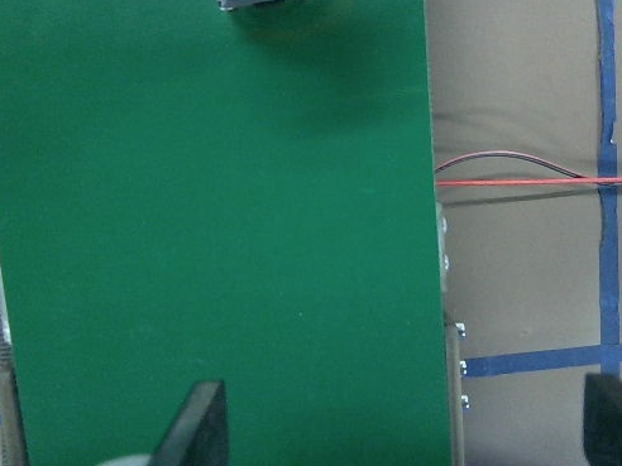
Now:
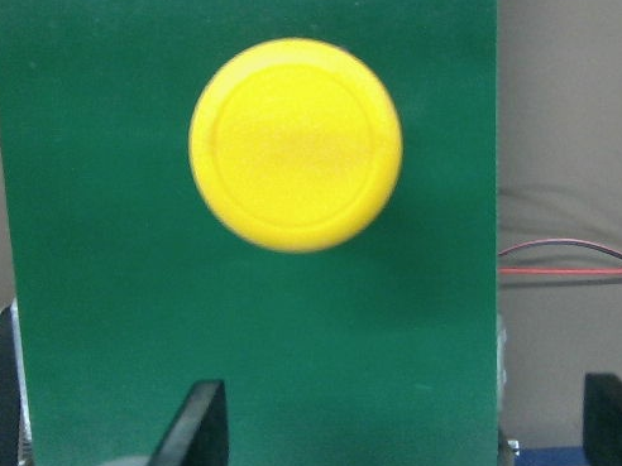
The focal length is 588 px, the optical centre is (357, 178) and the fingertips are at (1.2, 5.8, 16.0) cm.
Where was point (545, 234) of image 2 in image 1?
[482, 149]
